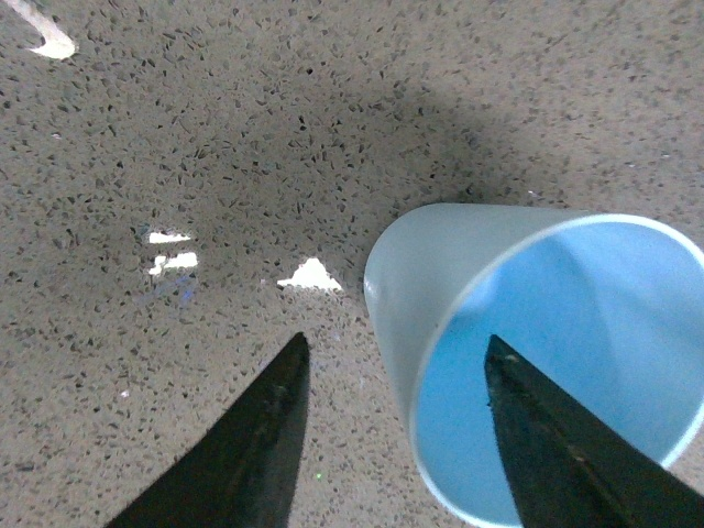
How far does the TCP still need to travel forward to reach the level of the cup at pixel (x=595, y=296), in m? Leave out the unit.
0.032
left shift needed to align gripper with the cup at pixel (x=595, y=296)? Return a boolean.
False
